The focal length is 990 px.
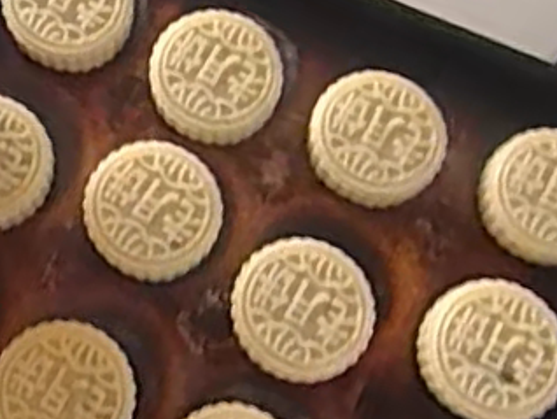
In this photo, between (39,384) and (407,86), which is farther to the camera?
(407,86)

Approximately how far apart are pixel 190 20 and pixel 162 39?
0.062ft

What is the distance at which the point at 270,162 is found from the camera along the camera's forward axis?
1.817ft

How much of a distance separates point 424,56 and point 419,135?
58 mm

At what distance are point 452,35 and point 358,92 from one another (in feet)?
0.219

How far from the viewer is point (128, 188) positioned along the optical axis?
20.31 inches

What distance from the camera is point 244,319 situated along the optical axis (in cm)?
50.8

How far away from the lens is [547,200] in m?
0.539

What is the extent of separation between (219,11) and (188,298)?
15.8 cm

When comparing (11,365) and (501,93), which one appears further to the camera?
(501,93)

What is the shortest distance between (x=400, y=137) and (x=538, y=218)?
8.3 cm

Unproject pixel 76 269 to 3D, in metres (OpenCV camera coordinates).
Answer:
(-0.110, 0.032, 0.532)

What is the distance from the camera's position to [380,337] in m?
0.534

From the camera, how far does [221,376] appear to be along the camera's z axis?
1.706ft

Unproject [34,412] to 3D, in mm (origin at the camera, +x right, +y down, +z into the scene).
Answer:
(-120, 100, 484)

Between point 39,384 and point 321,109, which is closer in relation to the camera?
point 39,384

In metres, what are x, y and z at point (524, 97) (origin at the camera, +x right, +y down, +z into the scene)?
(0.136, -0.063, 0.566)

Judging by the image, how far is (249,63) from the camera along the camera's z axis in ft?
1.763

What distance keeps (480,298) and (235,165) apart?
147 millimetres

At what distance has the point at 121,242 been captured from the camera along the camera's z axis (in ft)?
1.670

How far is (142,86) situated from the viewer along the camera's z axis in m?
0.550
